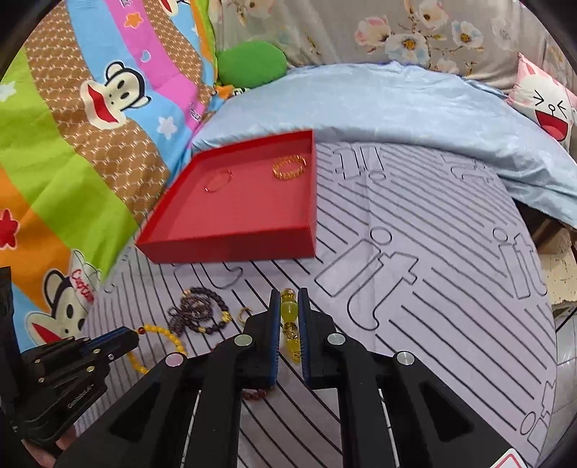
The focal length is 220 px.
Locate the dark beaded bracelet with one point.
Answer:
[202,311]

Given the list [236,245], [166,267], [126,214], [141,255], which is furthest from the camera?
[126,214]

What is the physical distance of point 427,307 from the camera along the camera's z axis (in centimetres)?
17.6

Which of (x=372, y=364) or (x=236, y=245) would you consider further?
(x=236, y=245)

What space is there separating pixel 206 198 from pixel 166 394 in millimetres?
360

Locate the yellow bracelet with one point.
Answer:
[290, 310]

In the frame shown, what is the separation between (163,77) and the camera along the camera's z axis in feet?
1.391

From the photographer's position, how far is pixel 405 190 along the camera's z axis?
280 mm

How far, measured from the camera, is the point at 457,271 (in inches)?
7.39

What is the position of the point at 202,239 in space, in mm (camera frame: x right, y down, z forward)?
(-95, -4, 231)

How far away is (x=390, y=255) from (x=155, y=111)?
56.8cm

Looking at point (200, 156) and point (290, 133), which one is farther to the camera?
point (200, 156)

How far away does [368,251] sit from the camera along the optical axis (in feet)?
0.764

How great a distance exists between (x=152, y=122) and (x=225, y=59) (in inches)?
25.72

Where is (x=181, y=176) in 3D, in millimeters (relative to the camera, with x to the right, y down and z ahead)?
(-198, -122, 365)

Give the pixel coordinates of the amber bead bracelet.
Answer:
(162, 331)

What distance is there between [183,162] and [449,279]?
1.904 feet

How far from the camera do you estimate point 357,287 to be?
0.210 metres

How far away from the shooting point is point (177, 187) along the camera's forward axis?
0.352 metres

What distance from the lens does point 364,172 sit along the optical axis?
1.057ft
